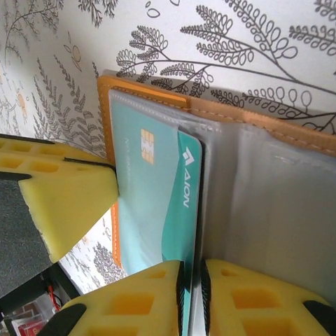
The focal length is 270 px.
Input: Tell me the distance from the viewpoint to pixel (192, 127). [inches]
Output: Roughly 3.0 in.
Input: How far is the teal-green card at (149, 203) from me, looking through this camera, in inches?
Output: Roughly 4.2 in.
Input: Could you check if pixel (138, 178) is closer to the camera than 2 in?
Output: No.
